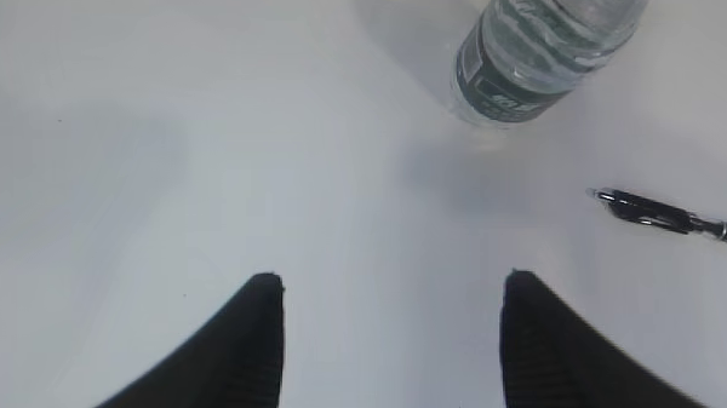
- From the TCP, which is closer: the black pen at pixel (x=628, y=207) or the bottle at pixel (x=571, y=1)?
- The bottle.
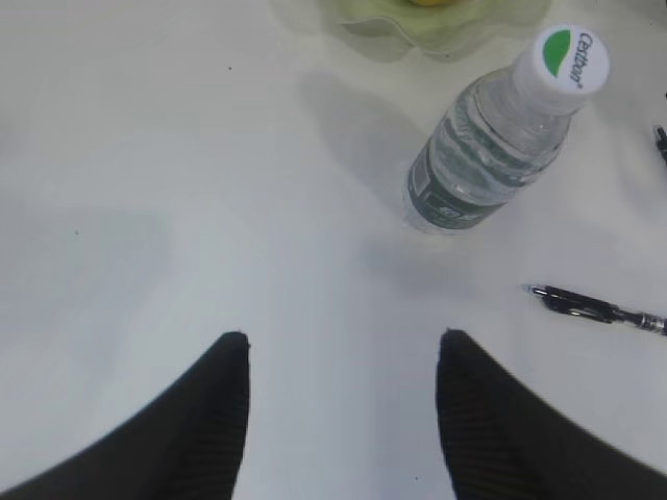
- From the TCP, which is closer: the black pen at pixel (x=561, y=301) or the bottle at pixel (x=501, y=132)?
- The bottle.
